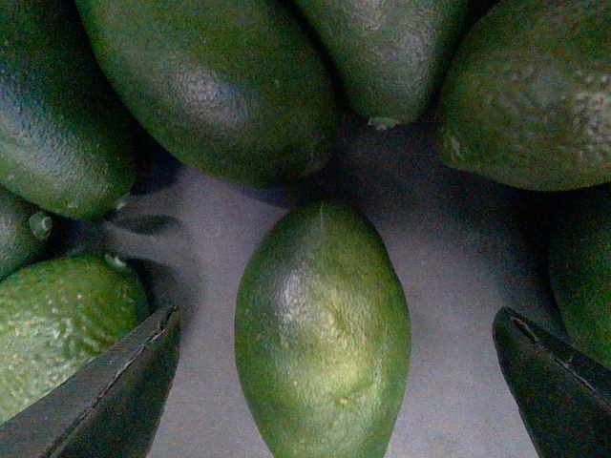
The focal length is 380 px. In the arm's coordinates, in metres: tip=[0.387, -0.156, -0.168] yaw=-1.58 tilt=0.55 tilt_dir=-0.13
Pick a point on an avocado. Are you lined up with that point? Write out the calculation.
Avocado: pixel (323, 329)
Where the gripper would land: (333, 315)
Gap right in the image ~ -0.003 m
Gap up in the image ~ -0.003 m
Image right, in the arm's axes = (cos(yaw), sin(yaw)) = (cos(-1.58), sin(-1.58)) = (-0.009, -1.000)
Image up, in the arm's axes = (-sin(yaw), cos(yaw)) = (1.000, -0.009)
Move = gap right * image right + gap up * image up = -0.003 * (-0.009, -1.000) + (-0.003) * (1.000, -0.009) = (-0.003, 0.003) m
New position = tip + move = (0.387, -0.156) + (-0.003, 0.003) = (0.384, -0.153) m
Length of the move = sqrt((-0.003)**2 + 0.003**2) = 0.004 m
Lined up (within 0.02 m)? 0.004 < 0.02, so yes
